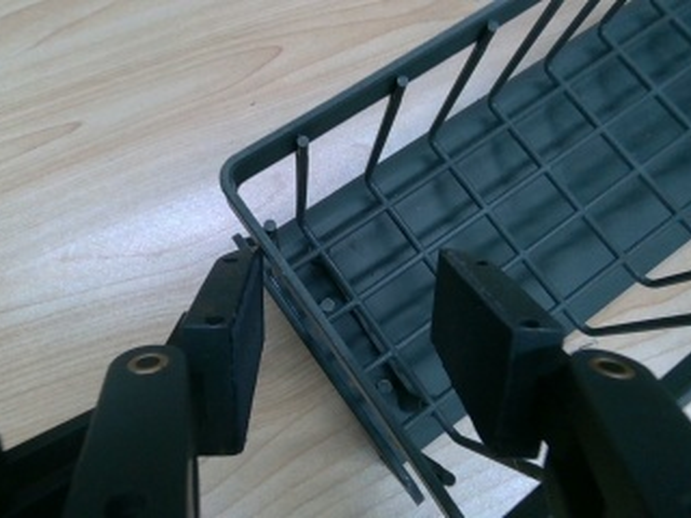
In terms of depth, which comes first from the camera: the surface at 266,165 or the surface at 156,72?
the surface at 266,165
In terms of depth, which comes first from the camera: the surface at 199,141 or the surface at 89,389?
the surface at 89,389
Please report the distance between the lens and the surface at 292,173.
20.7 cm
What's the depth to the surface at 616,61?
21.7 cm
